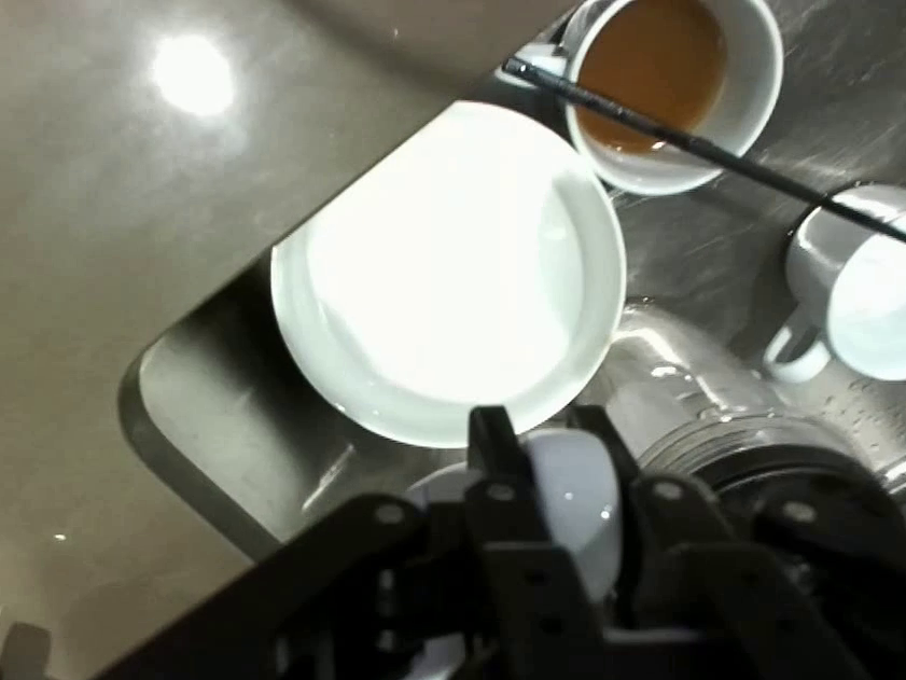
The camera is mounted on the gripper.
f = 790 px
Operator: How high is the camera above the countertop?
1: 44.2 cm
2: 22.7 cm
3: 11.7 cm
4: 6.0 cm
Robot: 2
